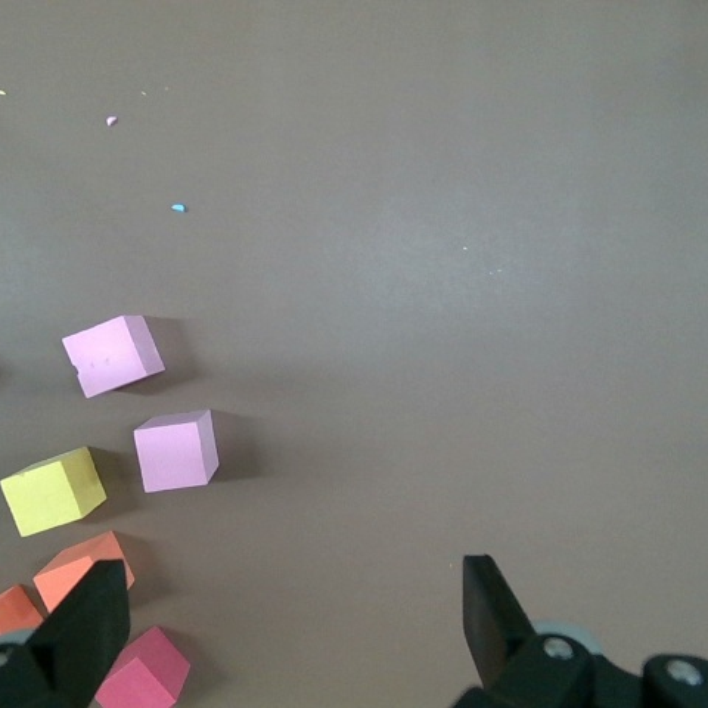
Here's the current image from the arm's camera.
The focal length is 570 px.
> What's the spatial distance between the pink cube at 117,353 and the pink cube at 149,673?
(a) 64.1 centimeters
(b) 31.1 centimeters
b
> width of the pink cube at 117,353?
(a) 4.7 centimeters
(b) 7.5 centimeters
b
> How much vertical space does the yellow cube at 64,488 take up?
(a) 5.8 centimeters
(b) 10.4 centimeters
a
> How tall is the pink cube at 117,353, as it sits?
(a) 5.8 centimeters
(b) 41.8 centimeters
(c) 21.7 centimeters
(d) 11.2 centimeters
a
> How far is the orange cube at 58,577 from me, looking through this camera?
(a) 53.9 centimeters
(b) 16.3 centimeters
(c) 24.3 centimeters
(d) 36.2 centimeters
a
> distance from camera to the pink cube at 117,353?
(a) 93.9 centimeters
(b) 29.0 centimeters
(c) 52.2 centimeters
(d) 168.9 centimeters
c
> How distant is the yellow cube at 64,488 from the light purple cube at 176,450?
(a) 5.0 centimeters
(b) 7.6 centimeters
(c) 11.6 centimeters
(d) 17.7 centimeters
c
